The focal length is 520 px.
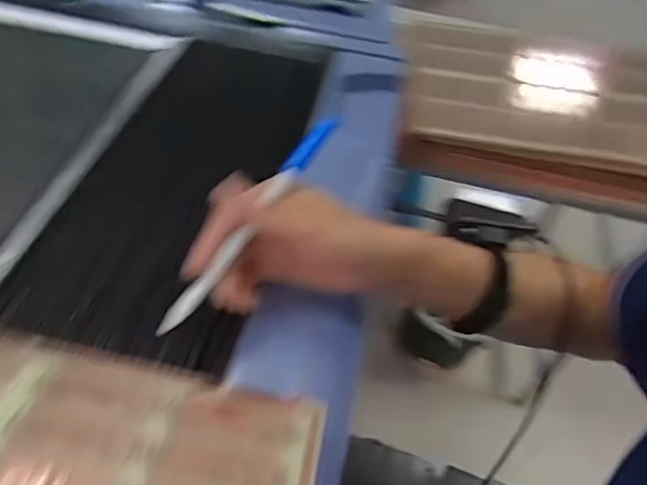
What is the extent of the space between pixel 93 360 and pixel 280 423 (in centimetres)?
12.7

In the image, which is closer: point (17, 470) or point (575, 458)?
point (17, 470)

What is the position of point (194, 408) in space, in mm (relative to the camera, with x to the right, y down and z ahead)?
(-79, 101, 316)

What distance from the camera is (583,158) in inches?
31.08

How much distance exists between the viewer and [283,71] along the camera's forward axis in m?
0.604

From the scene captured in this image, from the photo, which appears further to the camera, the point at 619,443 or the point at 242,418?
the point at 619,443

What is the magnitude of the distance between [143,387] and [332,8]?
0.546 metres

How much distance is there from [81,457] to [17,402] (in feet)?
0.183

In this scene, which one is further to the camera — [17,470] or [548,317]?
[548,317]

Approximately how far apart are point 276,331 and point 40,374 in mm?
155

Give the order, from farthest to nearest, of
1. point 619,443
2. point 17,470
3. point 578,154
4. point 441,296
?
1. point 578,154
2. point 619,443
3. point 441,296
4. point 17,470

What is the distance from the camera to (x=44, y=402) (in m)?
0.309

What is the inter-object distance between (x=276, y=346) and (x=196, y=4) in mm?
460

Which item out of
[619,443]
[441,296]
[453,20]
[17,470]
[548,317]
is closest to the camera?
[17,470]

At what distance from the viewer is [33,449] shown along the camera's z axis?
0.289 meters

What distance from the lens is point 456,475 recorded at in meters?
0.520

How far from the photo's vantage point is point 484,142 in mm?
798

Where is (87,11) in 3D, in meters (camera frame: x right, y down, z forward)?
(-0.276, -0.270, 0.612)

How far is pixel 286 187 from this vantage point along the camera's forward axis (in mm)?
333

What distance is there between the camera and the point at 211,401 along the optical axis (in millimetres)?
321

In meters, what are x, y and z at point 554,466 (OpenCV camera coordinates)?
(0.287, 0.278, 0.648)

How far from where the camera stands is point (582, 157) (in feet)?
2.588

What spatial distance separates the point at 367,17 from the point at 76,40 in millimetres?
352
